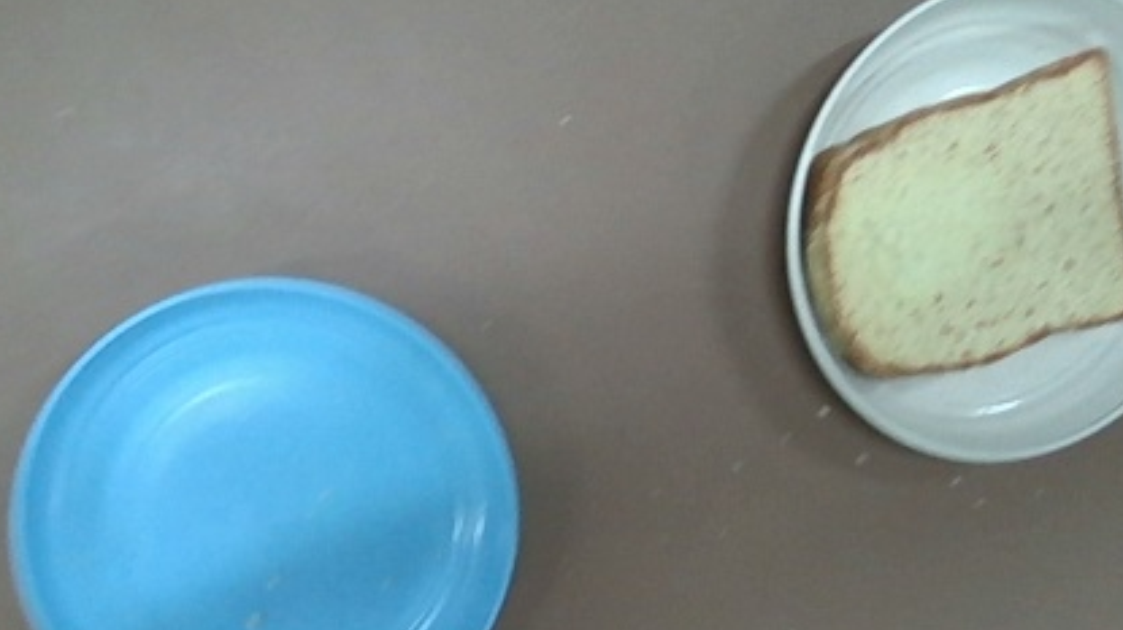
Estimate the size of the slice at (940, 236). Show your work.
True size ≈ 14.1 cm
Edge pixels: (807, 278), (1122, 180)
Size in pixels = √((1122 − 807)² + (278 − 180)²) = 330 px
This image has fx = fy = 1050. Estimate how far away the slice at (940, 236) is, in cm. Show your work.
Distance from the camera = focal length × true size / size in pixels = 1050 × 14.1 / 330 = 44.9 cm
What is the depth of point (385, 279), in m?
0.431
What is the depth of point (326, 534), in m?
0.438
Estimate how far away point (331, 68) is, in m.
0.414
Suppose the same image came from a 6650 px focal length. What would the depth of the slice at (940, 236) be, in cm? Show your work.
Distance from the camera = focal length × true size / size in pixels = 6650 × 14.1 / 330 = 284.1 cm
